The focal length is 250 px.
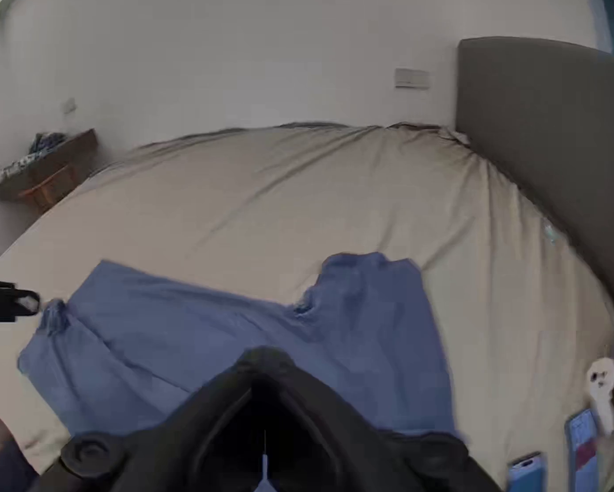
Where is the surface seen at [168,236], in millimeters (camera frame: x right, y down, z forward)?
(-310, -21, 505)

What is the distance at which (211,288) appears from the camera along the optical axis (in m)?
0.385

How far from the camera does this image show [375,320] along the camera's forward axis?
329mm

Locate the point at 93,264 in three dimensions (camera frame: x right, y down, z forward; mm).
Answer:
(-491, 44, 436)

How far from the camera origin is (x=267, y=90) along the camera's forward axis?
3.607ft

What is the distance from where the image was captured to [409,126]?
1.146 meters

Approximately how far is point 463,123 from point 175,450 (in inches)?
55.21

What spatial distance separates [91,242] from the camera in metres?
0.504

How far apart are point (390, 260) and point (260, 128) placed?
1064 mm

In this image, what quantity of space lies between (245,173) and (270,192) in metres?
0.161

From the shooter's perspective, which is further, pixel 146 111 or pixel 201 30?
pixel 146 111

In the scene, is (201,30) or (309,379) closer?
(309,379)

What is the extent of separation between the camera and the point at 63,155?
3.196 feet

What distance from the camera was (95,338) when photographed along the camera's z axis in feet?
0.956

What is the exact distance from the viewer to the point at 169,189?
70.0 centimetres

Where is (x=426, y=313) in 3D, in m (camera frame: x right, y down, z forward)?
(0.174, 0.095, 0.331)

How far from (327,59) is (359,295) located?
1.138m

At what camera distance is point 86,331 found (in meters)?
0.299

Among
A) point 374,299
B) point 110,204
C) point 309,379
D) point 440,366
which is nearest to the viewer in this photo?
point 309,379

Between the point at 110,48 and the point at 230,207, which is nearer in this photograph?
the point at 230,207

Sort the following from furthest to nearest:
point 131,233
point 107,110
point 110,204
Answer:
point 107,110 → point 110,204 → point 131,233

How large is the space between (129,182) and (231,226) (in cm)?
63.2

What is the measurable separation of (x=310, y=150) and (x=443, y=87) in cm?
83.7
